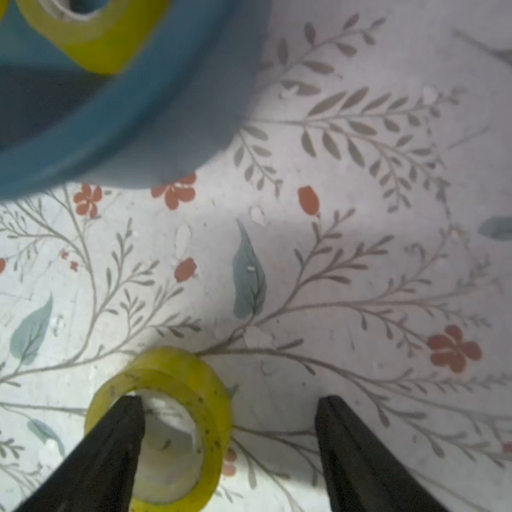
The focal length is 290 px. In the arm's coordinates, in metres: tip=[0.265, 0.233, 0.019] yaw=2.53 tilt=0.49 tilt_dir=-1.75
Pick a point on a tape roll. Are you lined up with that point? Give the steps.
Tape roll: pixel (177, 368)
Spot straight below the gripper: (230, 413)
Gap right in the image: about -0.017 m
Gap up in the image: about 0.014 m
Image right, in the arm's axes = (cos(yaw), sin(yaw)) = (cos(2.53), sin(2.53)) = (-0.819, 0.574)
Image up, in the arm's axes = (-sin(yaw), cos(yaw)) = (-0.574, -0.819)
Move = gap right * image right + gap up * image up = -0.017 * (-0.819, 0.574) + 0.014 * (-0.574, -0.819) = (0.006, -0.021) m
Target = tip + move = (0.265, 0.233) + (0.006, -0.021) = (0.271, 0.212) m
Length of the move = sqrt(0.006^2 + (-0.021)^2) = 0.022 m
Lined up (within 0.02 m)? 0.022 >= 0.02, so no
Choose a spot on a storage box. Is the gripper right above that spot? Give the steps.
Storage box: pixel (88, 145)
Spot straight below the gripper: (230, 413)
Gap right in the image: about -0.006 m
Gap up in the image: about 0.064 m
Image right, in the arm's axes = (cos(yaw), sin(yaw)) = (cos(2.53), sin(2.53)) = (-0.819, 0.574)
Image up, in the arm's axes = (-sin(yaw), cos(yaw)) = (-0.574, -0.819)
Move = gap right * image right + gap up * image up = -0.006 * (-0.819, 0.574) + 0.064 * (-0.574, -0.819) = (-0.032, -0.056) m
Target = tip + move = (0.265, 0.233) + (-0.032, -0.056) = (0.233, 0.177) m
Length of the move = sqrt((-0.032)^2 + (-0.056)^2) = 0.064 m
Lined up (within 0.02 m)? 0.064 >= 0.02, so no
